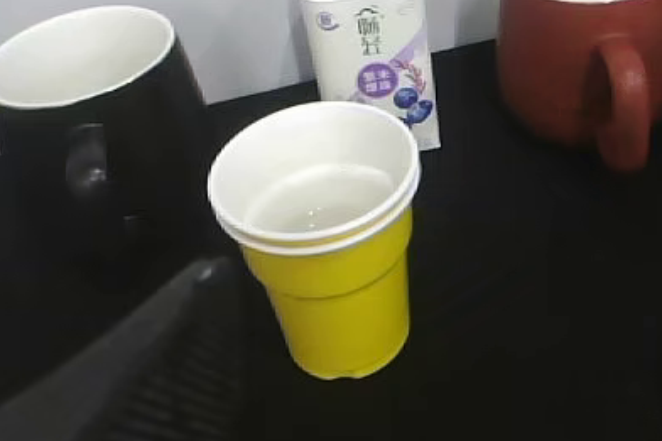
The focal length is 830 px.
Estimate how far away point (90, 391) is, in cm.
7.4
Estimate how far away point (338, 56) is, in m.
0.37
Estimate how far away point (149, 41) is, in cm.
37.3
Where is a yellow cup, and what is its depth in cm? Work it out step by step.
Pixel: (313, 186)
Edge pixels: (279, 112), (404, 342)
Size in pixels = sqrt((404 - 279)^2 + (342 - 112)^2) = 262 px
True size ≈ 9.7 cm
Distance = focal length * true size / size in pixels = 830 * 9.7 / 262 = 30.7 cm
